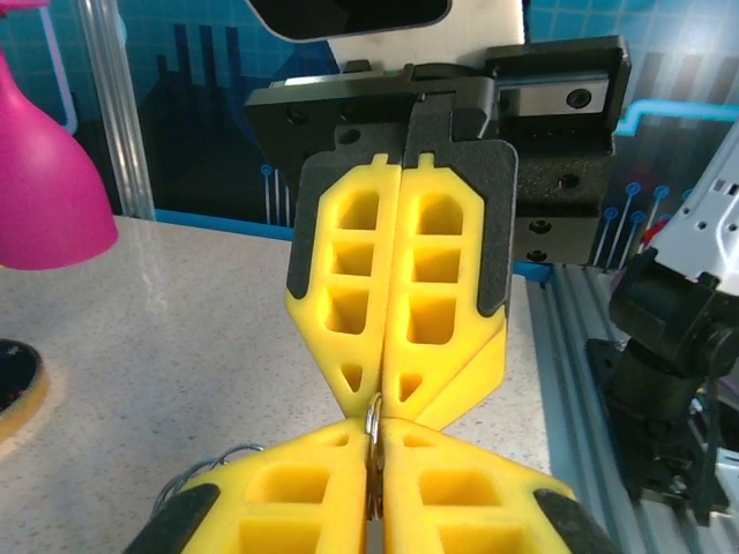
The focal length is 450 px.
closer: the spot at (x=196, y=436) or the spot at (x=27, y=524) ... the spot at (x=27, y=524)
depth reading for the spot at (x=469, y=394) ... 100 mm
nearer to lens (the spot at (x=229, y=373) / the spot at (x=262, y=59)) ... the spot at (x=229, y=373)
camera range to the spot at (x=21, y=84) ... 599 mm
